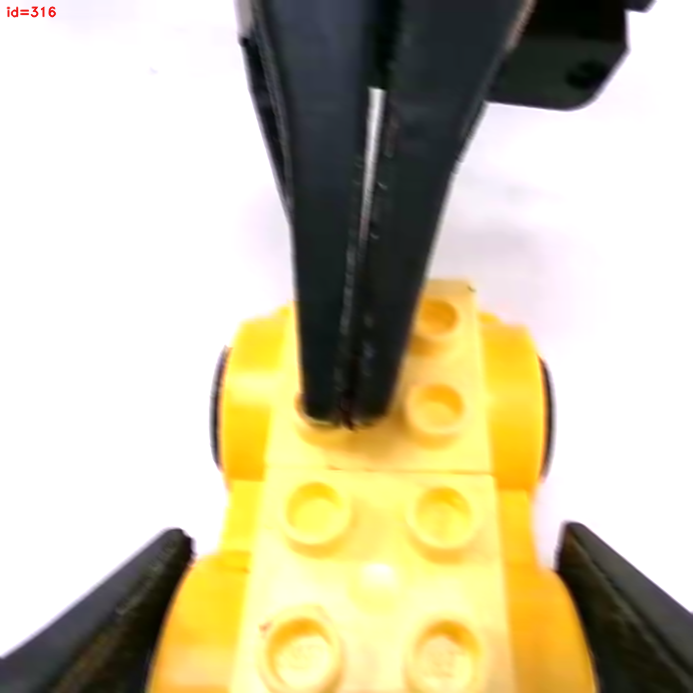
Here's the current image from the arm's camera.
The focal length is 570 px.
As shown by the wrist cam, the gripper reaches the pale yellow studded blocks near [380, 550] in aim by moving up.
